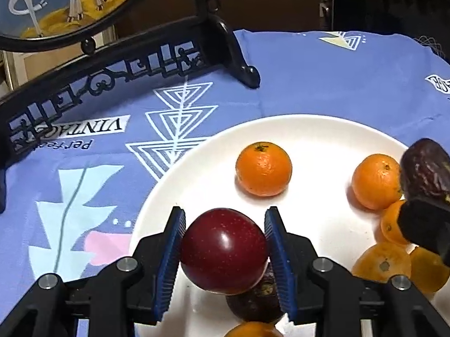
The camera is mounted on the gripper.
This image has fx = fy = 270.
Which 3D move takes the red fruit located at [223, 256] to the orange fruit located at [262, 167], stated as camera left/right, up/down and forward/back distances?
Right by 1.1 inches / up by 1.1 inches / forward by 4.0 inches.
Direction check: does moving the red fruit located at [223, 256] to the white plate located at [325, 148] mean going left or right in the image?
Right.
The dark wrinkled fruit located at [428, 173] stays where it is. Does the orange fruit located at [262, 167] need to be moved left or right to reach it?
Right.
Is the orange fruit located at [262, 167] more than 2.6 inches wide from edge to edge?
No.
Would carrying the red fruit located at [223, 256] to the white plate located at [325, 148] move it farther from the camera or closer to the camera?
Farther.
